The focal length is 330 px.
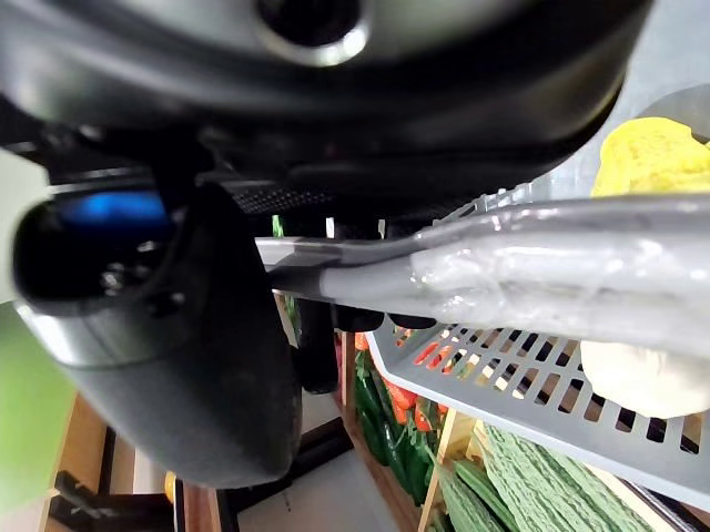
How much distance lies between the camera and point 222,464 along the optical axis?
0.224ft

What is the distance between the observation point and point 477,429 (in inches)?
18.89

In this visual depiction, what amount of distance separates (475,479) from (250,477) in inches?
19.82

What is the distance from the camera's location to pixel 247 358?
0.198ft

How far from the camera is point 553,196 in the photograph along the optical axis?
28.9cm

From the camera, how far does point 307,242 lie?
0.088m

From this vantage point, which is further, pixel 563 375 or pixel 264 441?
pixel 563 375

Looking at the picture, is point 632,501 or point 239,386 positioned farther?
point 632,501

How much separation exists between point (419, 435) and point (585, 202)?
2.357ft

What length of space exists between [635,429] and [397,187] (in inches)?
9.33

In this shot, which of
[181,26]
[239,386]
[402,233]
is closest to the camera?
[181,26]

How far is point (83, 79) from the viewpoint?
0.038m

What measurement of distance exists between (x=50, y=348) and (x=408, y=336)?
0.925 feet

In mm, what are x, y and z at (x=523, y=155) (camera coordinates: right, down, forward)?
(28, -20, 59)

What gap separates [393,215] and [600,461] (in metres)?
0.216

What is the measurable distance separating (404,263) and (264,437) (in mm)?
48

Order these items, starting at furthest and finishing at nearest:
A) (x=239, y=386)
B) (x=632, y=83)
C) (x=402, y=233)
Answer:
(x=632, y=83) → (x=402, y=233) → (x=239, y=386)

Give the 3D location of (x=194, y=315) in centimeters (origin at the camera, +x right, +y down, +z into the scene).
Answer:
(-2.4, 0.6, 4.8)

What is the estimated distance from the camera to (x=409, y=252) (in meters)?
0.063

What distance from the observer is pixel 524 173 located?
64mm

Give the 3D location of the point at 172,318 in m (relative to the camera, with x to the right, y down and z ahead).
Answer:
(-0.026, 0.007, 0.045)

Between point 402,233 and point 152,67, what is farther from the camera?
point 402,233

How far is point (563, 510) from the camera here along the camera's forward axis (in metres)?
0.346
